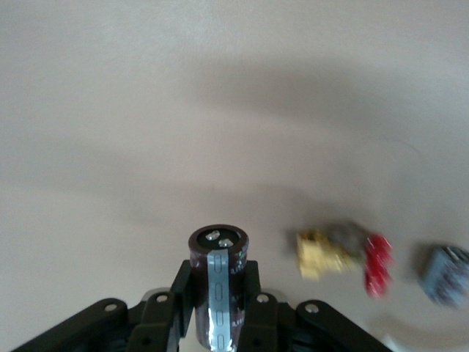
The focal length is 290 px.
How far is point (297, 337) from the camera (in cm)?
10.6
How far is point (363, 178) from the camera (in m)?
0.240
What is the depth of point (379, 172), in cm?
23.7
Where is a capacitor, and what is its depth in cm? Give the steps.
Position in the image: (445, 282)
Opposite edges: (445, 246), (445, 305)
Apparent size = 305 − 246 = 59 px
Real size ≈ 5.2 cm
Distance from the camera = focal length × real size ÷ apparent size = 290 × 5.2 ÷ 59 = 25.6 cm
